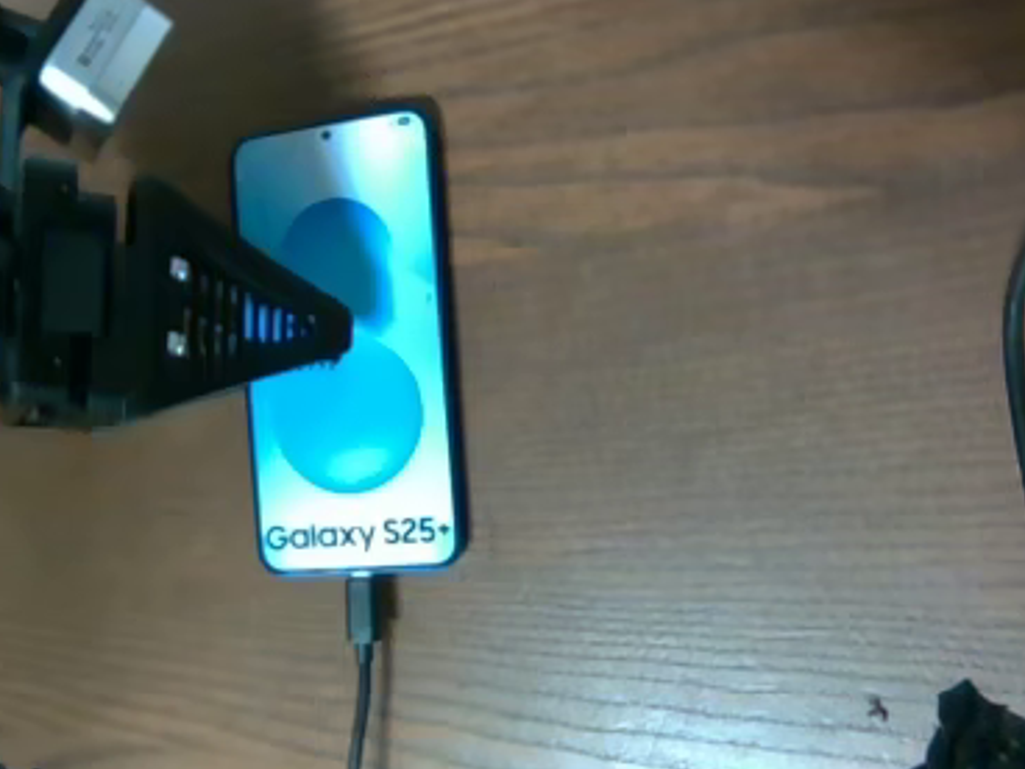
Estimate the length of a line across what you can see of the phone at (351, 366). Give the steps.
Physical size ≈ 16.1 cm
Opposite edges: (334, 119), (365, 570)
Size in pixels = √((365 - 334)² + (570 - 119)²) = 452 px
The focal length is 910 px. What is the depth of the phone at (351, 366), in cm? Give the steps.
Depth = focal length × physical size / size in pixels = 910 × 16.1 / 452 = 32.4 cm
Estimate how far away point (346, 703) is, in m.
0.339
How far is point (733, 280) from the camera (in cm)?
27.0
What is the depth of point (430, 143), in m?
0.308
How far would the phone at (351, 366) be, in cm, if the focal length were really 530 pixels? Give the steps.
Depth = focal length × physical size / size in pixels = 530 × 16.1 / 452 = 18.9 cm
